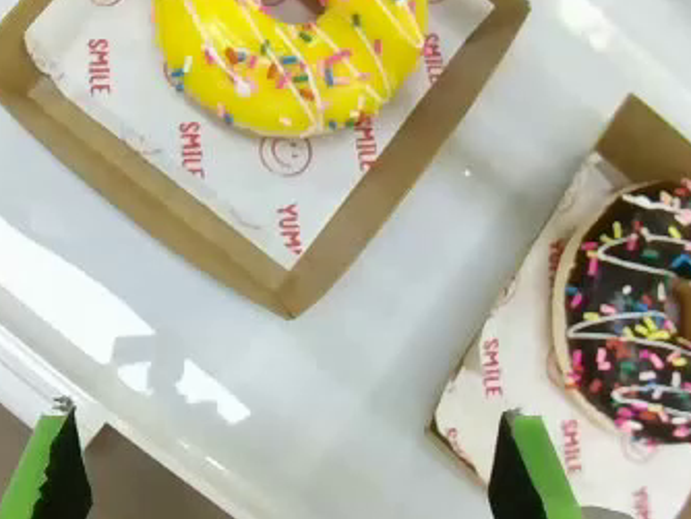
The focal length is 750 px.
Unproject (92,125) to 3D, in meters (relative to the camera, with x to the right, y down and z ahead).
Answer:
(-0.084, -0.045, 0.237)

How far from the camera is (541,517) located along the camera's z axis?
0.110 metres

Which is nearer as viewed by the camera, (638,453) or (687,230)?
(687,230)

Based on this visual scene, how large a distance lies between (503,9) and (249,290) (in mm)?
133

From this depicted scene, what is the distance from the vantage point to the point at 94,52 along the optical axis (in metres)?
0.240

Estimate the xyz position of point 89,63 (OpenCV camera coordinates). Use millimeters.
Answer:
(-86, -67, 239)

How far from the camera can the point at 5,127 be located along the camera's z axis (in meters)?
0.231

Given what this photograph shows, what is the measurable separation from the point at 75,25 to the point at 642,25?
0.229 metres

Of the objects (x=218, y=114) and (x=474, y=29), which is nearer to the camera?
(x=218, y=114)

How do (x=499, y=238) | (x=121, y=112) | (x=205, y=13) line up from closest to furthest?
(x=205, y=13)
(x=121, y=112)
(x=499, y=238)

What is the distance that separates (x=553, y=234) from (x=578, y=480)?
90 millimetres

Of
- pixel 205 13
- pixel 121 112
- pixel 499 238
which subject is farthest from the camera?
pixel 499 238

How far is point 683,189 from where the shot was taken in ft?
0.829

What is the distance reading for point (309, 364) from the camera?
0.808 ft

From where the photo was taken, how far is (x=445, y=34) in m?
0.262

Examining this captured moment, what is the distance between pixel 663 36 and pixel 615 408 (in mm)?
163

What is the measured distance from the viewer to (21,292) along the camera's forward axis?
227 millimetres

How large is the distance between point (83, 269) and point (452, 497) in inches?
5.78

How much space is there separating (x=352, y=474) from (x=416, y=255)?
0.077 meters

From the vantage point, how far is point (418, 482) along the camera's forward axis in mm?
250

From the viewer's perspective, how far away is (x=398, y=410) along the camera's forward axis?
251 mm

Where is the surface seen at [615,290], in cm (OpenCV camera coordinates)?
(9.0, 1.1, 24.0)

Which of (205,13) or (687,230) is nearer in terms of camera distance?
(205,13)
